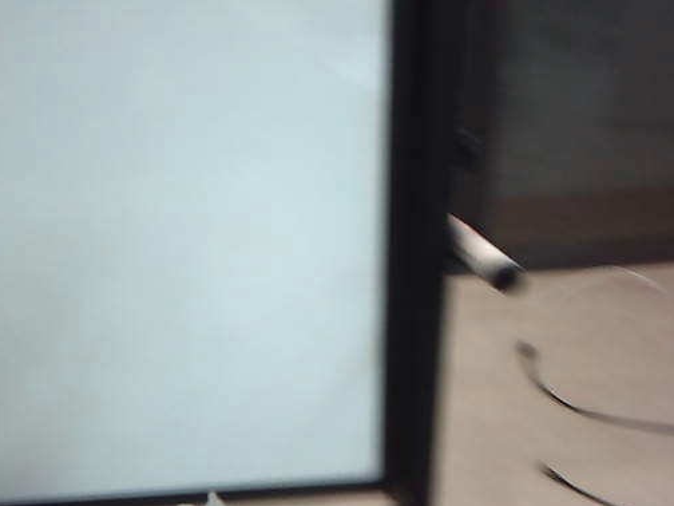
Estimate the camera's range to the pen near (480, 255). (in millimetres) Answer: 304
